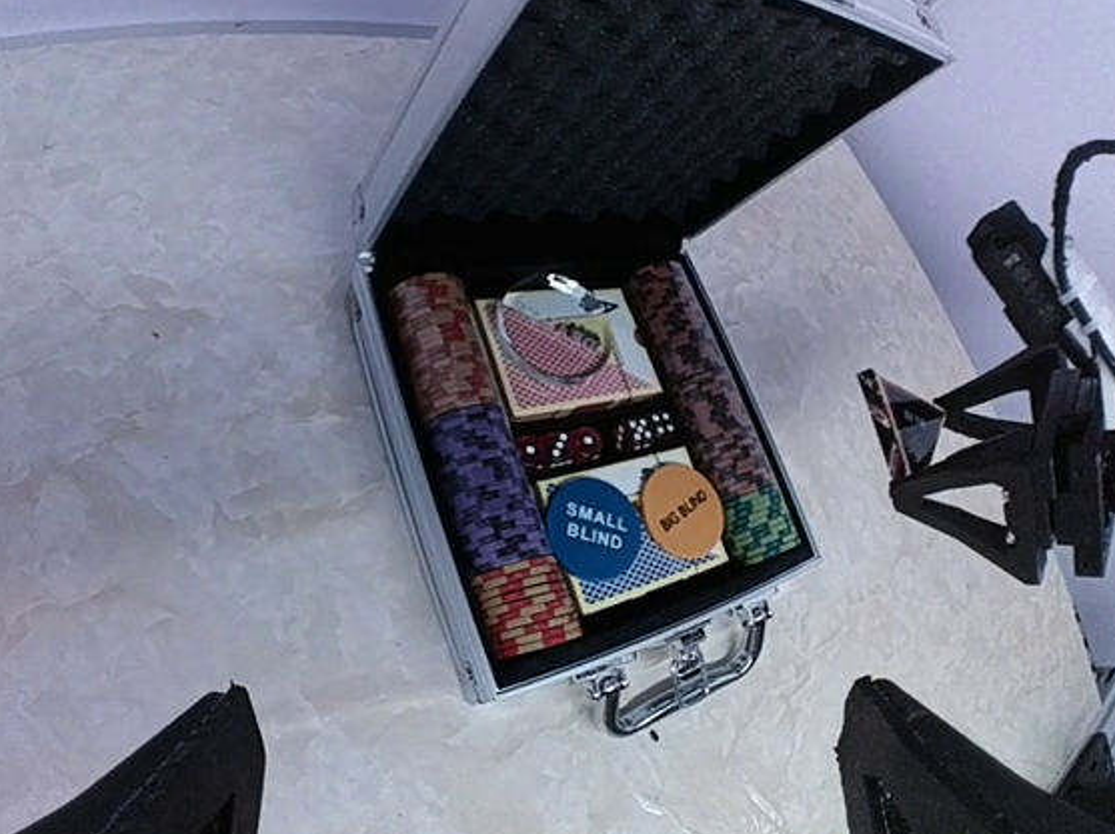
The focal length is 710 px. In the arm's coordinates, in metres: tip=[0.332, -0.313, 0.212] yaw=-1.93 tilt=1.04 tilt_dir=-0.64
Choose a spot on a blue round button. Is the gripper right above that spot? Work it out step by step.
Blue round button: at (591, 519)
Spot straight below the gripper: (338, 741)
Gap right in the image ~ 0.103 m
Gap up in the image ~ 0.102 m
Image right, in the arm's axes = (cos(yaw), sin(yaw)) = (cos(-1.93), sin(-1.93)) = (-0.352, -0.936)
Image up, in the arm's axes = (-sin(yaw), cos(yaw)) = (0.936, -0.352)
Move = gap right * image right + gap up * image up = 0.103 * (-0.352, -0.936) + 0.102 * (0.936, -0.352) = (0.059, -0.132) m
Target = tip + move = (0.332, -0.313) + (0.059, -0.132) = (0.391, -0.445) m
Length of the move = sqrt(0.059**2 + (-0.132)**2) = 0.145 m
Lined up (within 0.02 m)? 0.145 >= 0.02, so no
